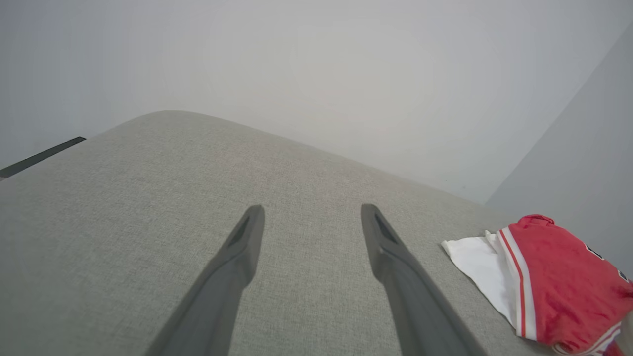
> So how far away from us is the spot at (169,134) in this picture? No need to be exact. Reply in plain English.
In this image, the depth of the spot at (169,134) is roughly 37 cm.
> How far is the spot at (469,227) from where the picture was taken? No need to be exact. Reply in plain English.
The camera is separated from the spot at (469,227) by 38 cm.
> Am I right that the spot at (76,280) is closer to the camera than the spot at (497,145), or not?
Yes.
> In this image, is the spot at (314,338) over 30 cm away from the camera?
No.
